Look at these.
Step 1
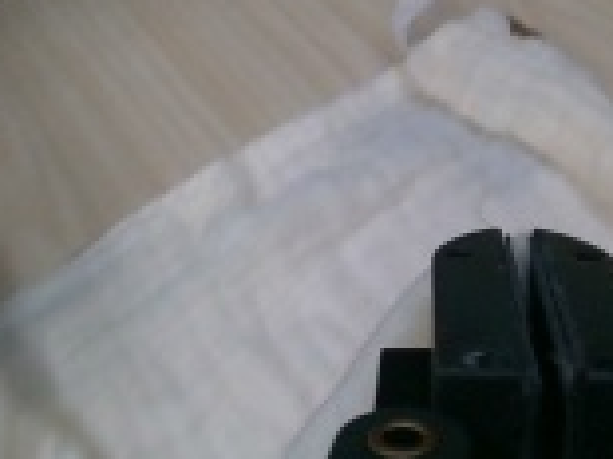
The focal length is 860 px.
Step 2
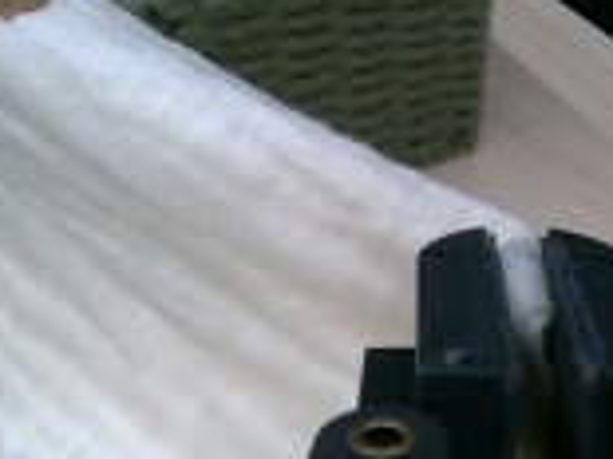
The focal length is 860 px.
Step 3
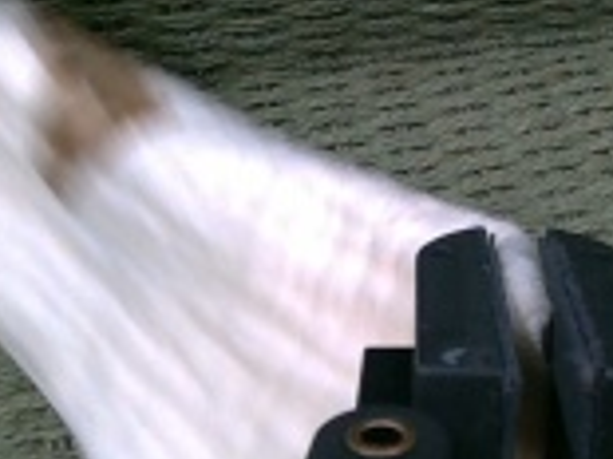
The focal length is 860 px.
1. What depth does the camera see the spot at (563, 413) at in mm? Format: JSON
{"result_mm": 80}
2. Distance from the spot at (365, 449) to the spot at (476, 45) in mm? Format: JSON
{"result_mm": 312}
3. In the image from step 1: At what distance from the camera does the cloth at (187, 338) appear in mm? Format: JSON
{"result_mm": 227}
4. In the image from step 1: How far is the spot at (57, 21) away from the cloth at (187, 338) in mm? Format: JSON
{"result_mm": 142}
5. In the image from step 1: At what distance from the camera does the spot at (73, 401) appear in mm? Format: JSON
{"result_mm": 222}
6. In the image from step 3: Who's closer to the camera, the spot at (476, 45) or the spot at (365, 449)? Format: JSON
{"result": "spot at (365, 449)"}
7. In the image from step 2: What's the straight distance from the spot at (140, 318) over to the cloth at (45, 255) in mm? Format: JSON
{"result_mm": 22}
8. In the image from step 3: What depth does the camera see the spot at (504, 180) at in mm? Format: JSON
{"result_mm": 312}
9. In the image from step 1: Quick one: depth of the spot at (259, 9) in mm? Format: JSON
{"result_mm": 298}
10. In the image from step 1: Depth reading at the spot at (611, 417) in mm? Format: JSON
{"result_mm": 70}
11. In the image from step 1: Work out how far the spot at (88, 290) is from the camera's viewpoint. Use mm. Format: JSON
{"result_mm": 241}
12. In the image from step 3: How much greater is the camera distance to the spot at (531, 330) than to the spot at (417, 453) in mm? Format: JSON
{"result_mm": 23}
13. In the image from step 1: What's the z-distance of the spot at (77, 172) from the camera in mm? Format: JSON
{"result_mm": 268}
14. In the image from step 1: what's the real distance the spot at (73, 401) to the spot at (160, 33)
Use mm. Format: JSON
{"result_mm": 133}
